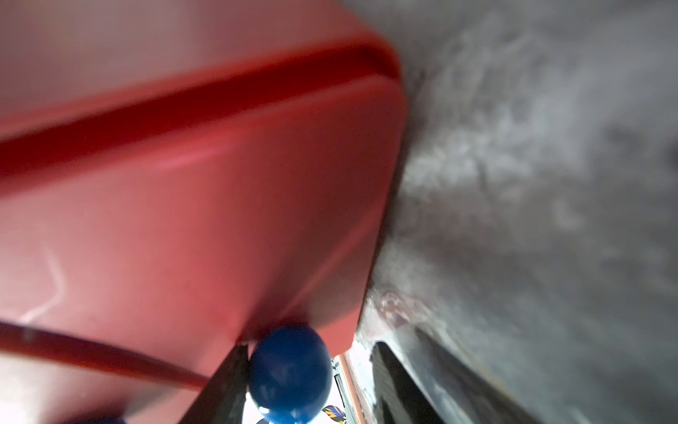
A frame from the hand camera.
(1) How far away from the viewer does the spot at pixel (355, 320) sit? No need to be exact.
Solution: About 12 centimetres from the camera.
(2) How far away from the viewer does the spot at pixel (558, 399) sit? No need to be exact.
Solution: About 4 centimetres from the camera.
(3) How far away from the viewer does the spot at pixel (234, 405) sit? No need to be exact.
Solution: About 7 centimetres from the camera.
(4) How far away from the viewer does the spot at pixel (399, 164) sit? No need to be exact.
Solution: About 6 centimetres from the camera.
(5) How far away from the viewer does the spot at pixel (153, 396) sit? No need to be exact.
Solution: About 9 centimetres from the camera.
